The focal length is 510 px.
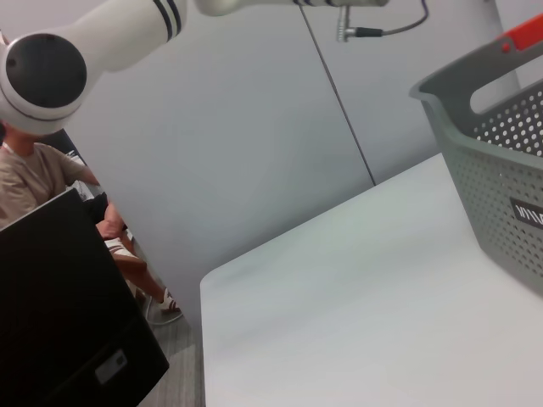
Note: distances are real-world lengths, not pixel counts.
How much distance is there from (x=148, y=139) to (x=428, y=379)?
20.83 inches

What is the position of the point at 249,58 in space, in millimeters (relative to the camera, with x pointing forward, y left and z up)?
(761, 41, 218)

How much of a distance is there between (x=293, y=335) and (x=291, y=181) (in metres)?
0.319

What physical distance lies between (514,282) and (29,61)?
47.4 cm

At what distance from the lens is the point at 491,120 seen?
54.2 cm

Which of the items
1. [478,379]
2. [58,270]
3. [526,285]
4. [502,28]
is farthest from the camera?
[502,28]

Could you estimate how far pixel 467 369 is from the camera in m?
0.428

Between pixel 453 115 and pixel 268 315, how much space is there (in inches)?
12.41

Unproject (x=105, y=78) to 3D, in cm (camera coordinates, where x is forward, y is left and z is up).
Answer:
(73.8, 24.4, 18.3)

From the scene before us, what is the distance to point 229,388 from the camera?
1.800 feet

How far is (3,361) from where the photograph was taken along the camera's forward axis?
0.645 m

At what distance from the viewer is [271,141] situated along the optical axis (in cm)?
80.8

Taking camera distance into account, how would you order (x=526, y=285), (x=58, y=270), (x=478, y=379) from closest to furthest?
(x=478, y=379), (x=526, y=285), (x=58, y=270)

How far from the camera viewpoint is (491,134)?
1.783 ft

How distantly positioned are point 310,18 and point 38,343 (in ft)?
1.924

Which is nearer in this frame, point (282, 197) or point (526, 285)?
point (526, 285)

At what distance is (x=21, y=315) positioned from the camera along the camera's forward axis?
65.6cm

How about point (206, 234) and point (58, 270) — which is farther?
point (206, 234)

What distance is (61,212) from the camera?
68.0cm

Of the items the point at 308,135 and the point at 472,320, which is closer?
the point at 472,320

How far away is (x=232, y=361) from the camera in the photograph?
587mm

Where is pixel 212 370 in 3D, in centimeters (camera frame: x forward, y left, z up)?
(59.4, 7.4, -18.8)

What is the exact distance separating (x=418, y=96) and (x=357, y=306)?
0.236 metres
